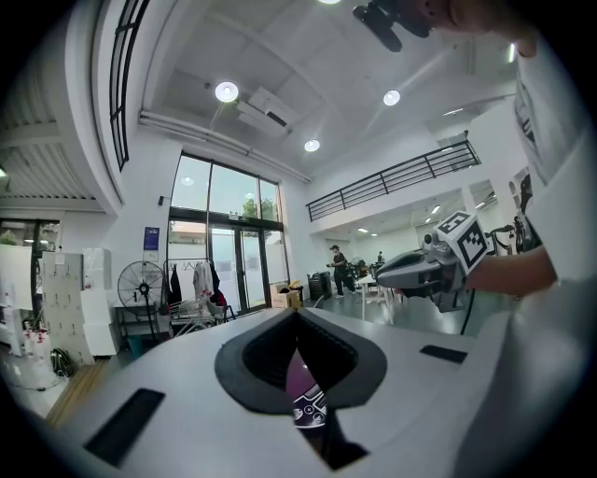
Operator: Tell me how far it is between the spot at pixel (x=293, y=238) and the spot at pixel (x=380, y=179). (Unit: feet)
Robot: 11.3 feet
Operator: Please report the distance between the lens and the spot at pixel (x=289, y=217). (Unit: feet)
Robot: 16.1 feet
Operator: Distance of the spot at pixel (x=308, y=244) from the lens (feet)?
Robot: 17.4 feet
Operator: How far is the spot at pixel (x=289, y=217) located from the spot at pixel (x=308, y=244) (feet)?
Robot: 4.1 feet
Operator: From the camera's point of view, which is nearer: the spot at pixel (x=380, y=179) or the spot at pixel (x=412, y=221)?
Robot: the spot at pixel (x=380, y=179)
Operator: How far from the camera would you say the spot at pixel (x=268, y=223) is (feet)?
Robot: 14.8 feet
Operator: Depth of the spot at pixel (x=287, y=221) from the viewer (feet)?
Robot: 15.7 feet
